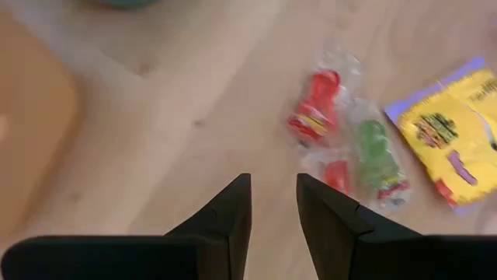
Determine the axial distance between the fingertips and the yellow packet at pixel 450,140. Answer in a sentence.
=> In the pointing direction, the distance still to close between the jaws and the yellow packet at pixel 450,140 is 5.3 cm.
Is the gripper currently to the right of the yellow packet at pixel 450,140, so that it must move left?
=> No
